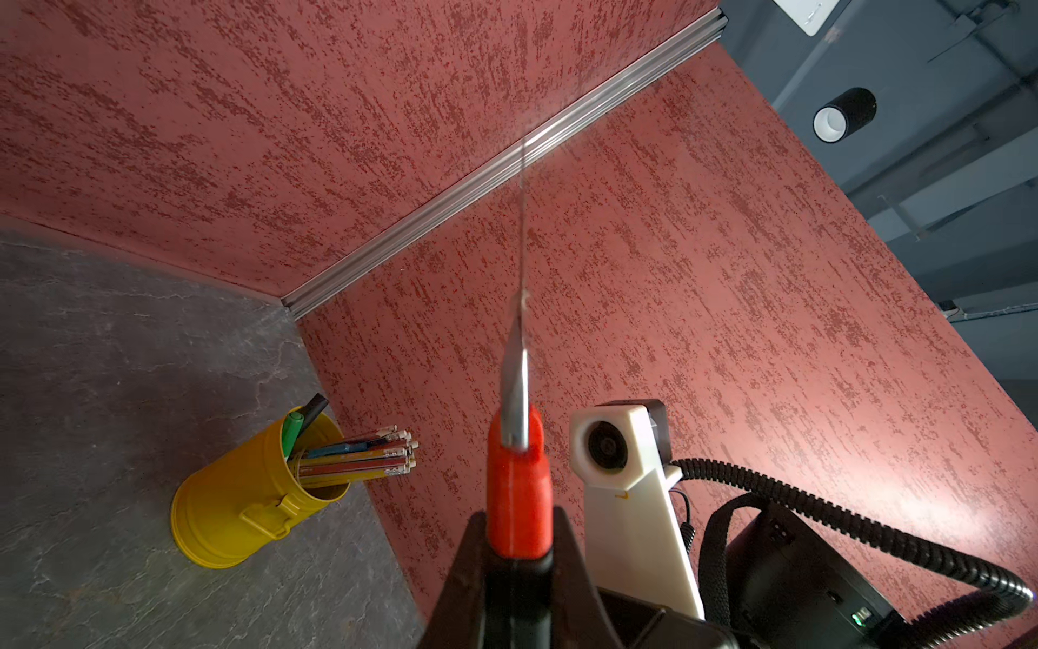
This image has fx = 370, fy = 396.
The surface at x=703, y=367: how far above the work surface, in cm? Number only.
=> 56.4
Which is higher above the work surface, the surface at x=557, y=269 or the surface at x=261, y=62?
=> surface at x=557, y=269
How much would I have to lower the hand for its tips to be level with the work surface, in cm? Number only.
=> 31.6
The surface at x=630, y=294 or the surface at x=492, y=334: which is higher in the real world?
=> surface at x=630, y=294
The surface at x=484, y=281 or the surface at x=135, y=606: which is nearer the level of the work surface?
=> surface at x=135, y=606
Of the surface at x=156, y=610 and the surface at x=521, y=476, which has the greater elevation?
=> surface at x=521, y=476
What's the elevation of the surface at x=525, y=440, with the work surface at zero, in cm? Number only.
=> 33.4
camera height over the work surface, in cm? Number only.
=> 34.5
